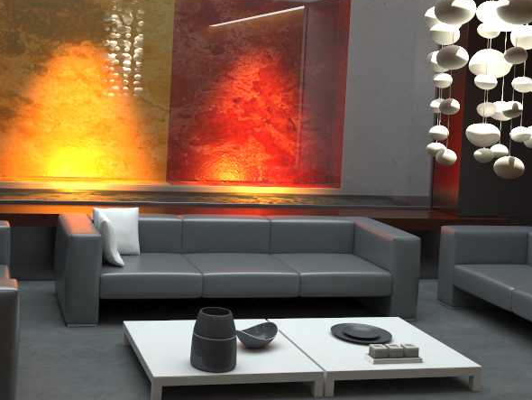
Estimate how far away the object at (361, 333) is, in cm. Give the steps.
Edges: (331, 330), (391, 335)
True span: about 40.2 cm
Span in pixels = sqrt((391 - 331)^2 + (335 - 330)^2) = 60 px
Focal length: about 800 px
Depth = focal length * true span / span in pixels = 800 * 40.2 / 60 = 536.0 cm
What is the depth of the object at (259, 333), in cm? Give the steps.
Edges: (240, 340), (277, 328)
True span: about 24.5 cm
Span in pixels = sqrt((277 - 240)^2 + (340 - 328)^2) = 39 px
Depth = focal length * true span / span in pixels = 800 * 24.5 / 39 = 502.6 cm
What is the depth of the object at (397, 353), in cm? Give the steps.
Edges: (365, 354), (419, 354)
True span: about 32.6 cm
Span in pixels = 419 - 365 = 54 px
Depth = focal length * true span / span in pixels = 800 * 32.6 / 54 = 483.0 cm
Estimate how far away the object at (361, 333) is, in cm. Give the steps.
Edges: (343, 330), (379, 333)
True span: about 23.8 cm
Span in pixels = sqrt((379 - 343)^2 + (333 - 330)^2) = 36 px
Depth = focal length * true span / span in pixels = 800 * 23.8 / 36 = 528.9 cm
